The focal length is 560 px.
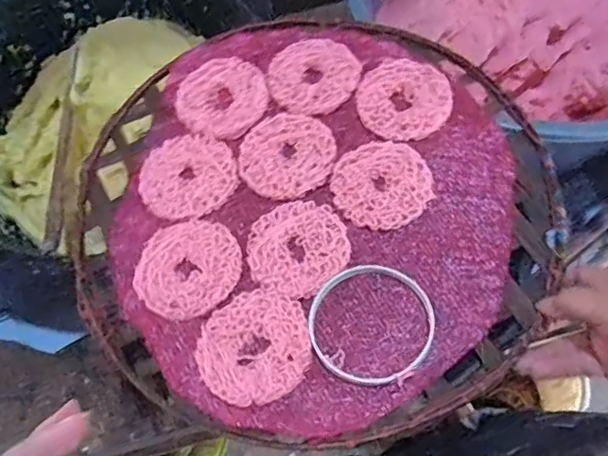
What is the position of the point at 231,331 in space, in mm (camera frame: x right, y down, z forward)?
(-53, 75, 410)

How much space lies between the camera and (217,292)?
0.43 m

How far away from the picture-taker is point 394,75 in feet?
1.65

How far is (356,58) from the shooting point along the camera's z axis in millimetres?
511

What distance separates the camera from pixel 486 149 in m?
0.47

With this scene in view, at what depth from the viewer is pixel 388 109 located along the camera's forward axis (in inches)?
19.27

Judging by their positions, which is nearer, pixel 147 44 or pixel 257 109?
pixel 257 109

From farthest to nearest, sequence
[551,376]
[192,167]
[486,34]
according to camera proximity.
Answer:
[486,34]
[192,167]
[551,376]

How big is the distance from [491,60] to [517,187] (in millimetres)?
292

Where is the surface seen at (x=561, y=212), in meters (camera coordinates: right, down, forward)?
(0.202, -0.012, 0.439)

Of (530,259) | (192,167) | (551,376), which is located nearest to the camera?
(551,376)

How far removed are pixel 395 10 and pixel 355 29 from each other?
23.0 centimetres

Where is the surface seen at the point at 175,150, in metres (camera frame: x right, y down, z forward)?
(-0.110, -0.066, 0.485)

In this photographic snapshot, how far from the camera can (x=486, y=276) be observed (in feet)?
1.37

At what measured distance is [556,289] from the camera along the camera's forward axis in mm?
414

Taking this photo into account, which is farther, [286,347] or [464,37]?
[464,37]

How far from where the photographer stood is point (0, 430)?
0.61m

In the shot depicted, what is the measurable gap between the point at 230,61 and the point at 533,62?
391 mm

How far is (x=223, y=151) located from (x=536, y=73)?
423mm

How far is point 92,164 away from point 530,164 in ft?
1.20

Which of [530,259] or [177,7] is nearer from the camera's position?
[530,259]

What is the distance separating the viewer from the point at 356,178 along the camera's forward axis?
46.4cm

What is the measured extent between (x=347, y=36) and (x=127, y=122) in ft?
0.71
